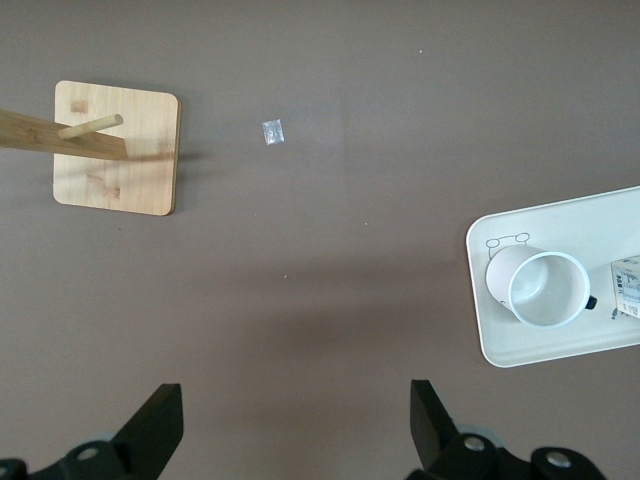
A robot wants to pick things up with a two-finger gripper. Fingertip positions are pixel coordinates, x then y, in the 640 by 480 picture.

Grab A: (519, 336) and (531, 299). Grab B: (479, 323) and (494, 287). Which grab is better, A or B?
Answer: A

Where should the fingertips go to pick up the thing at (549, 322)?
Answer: [[542, 268], [557, 234]]

